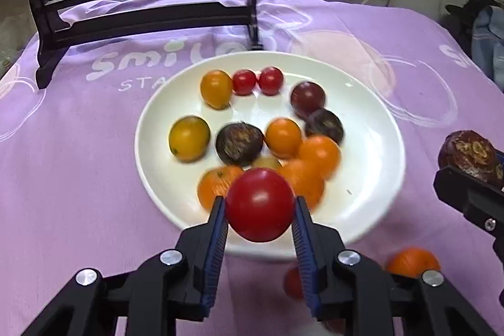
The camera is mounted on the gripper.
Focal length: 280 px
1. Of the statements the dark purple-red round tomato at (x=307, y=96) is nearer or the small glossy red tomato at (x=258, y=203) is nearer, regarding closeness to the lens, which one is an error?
the dark purple-red round tomato is nearer
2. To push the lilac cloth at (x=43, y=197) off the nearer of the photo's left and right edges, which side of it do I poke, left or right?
right
